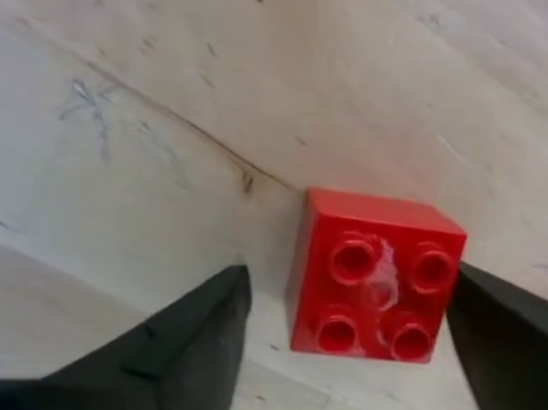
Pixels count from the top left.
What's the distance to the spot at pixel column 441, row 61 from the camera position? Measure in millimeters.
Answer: 92 mm.
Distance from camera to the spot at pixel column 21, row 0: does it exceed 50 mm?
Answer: yes
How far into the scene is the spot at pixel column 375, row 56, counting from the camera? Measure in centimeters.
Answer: Roughly 9.1 cm.
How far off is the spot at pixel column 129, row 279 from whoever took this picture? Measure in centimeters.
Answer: 10.3 cm from the camera.
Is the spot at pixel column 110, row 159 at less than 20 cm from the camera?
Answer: yes
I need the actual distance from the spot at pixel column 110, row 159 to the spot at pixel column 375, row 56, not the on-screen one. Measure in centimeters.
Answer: My estimate is 5.9 cm.
